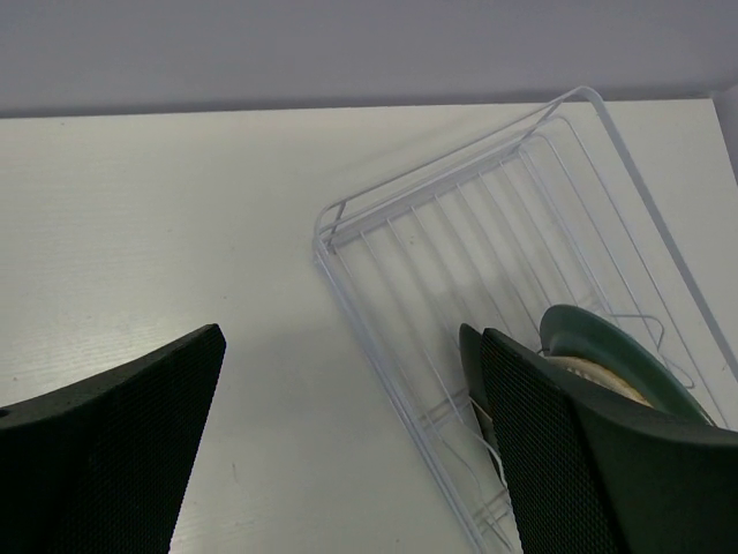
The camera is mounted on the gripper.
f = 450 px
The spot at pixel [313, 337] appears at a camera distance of 40.4 cm.
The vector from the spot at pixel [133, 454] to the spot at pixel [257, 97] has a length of 38.1 cm.
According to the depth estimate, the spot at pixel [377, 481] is 40.4 cm from the camera.
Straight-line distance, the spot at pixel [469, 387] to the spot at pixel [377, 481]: 12.5 cm.
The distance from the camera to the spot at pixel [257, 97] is 41.2 cm.
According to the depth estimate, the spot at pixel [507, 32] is 39.3 cm from the camera.
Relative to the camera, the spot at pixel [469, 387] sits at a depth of 36.9 cm.
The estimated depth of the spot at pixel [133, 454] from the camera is 9.4 cm.
